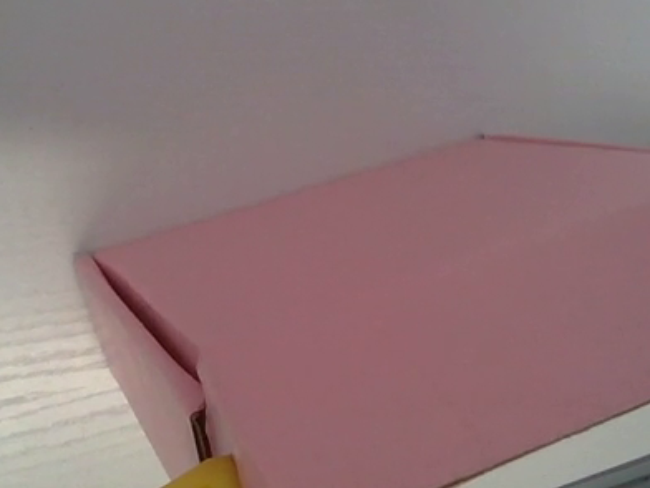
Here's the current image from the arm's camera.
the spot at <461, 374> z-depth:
3.5 in
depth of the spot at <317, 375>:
3.5 in
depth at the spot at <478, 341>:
3.7 in
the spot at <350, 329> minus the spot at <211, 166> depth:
-3.9 in
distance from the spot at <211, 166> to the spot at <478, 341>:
4.9 in
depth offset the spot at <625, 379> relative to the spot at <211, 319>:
-0.9 in
